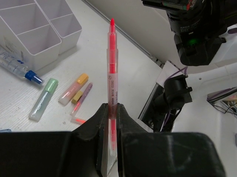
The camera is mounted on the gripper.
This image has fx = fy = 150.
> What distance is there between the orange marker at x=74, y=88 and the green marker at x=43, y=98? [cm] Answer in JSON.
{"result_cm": 8.2}
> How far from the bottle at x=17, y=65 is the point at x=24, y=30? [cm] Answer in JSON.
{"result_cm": 10.6}
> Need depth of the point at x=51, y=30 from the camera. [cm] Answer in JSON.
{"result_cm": 37.6}
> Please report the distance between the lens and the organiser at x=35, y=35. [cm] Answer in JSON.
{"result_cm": 35.5}
